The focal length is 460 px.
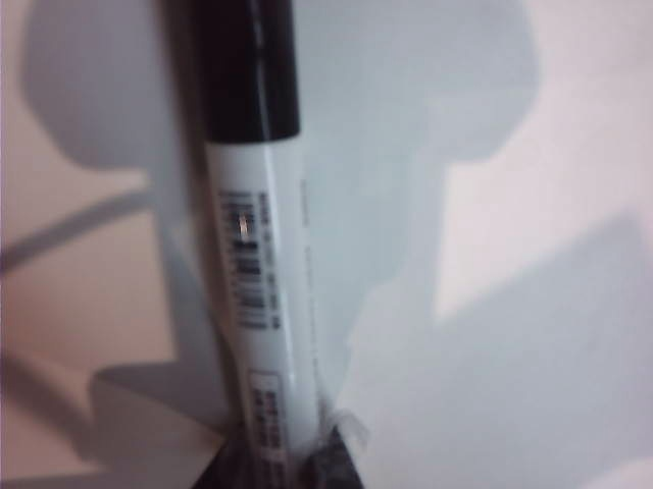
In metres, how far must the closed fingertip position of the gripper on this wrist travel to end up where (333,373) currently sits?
0.016

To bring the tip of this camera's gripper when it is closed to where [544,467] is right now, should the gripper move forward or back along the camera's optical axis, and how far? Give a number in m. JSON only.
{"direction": "forward", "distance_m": 0.032}

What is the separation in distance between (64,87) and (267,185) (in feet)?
0.118

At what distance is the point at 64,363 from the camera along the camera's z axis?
95mm

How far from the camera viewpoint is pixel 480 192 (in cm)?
9.4

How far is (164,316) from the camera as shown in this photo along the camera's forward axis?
94 millimetres

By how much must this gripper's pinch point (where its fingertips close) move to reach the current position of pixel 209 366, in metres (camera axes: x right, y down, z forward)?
(-0.018, -0.011, 0.005)

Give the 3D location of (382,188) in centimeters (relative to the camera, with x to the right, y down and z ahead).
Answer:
(1.0, -1.1, 9.1)

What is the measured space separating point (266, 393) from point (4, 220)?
0.057 meters

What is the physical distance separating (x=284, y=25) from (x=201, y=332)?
0.201ft

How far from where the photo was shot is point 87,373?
0.317 ft

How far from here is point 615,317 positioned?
11.1 centimetres

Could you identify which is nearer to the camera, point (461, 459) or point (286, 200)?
point (286, 200)

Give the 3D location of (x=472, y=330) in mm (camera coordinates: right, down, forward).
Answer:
(32, 20, 107)

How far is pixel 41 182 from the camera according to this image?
81mm

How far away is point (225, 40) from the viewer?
0.074 meters

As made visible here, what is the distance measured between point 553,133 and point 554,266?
0.030 meters

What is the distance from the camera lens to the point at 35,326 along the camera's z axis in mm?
91

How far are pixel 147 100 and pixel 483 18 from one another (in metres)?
0.059

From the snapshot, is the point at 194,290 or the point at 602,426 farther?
the point at 602,426

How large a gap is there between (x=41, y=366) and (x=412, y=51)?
0.311ft

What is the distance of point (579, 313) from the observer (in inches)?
4.30

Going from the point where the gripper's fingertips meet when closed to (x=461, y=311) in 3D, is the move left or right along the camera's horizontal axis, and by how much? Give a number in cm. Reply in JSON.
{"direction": "right", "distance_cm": 3.8}

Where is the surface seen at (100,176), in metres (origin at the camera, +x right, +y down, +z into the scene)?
(-0.041, -0.012, 0.082)
